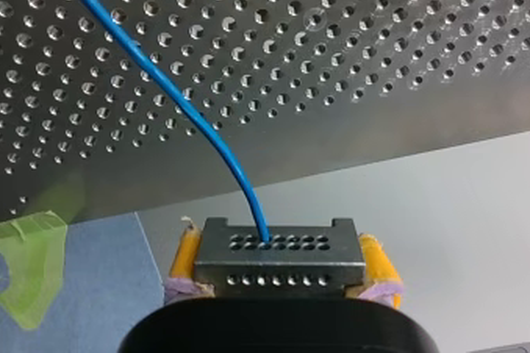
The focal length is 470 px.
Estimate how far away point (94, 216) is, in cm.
39.1
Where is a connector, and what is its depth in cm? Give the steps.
Location: (277, 267)
Opposite edges: (196, 256), (363, 256)
Span in the image = 363 − 196 = 167 px
Actual span ≈ 4.0 cm
Distance from the camera = focal length × actual span ÷ span in the image = 470 × 4.0 ÷ 167 = 11.3 cm
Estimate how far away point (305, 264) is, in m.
0.11
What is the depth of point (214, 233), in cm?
12.2
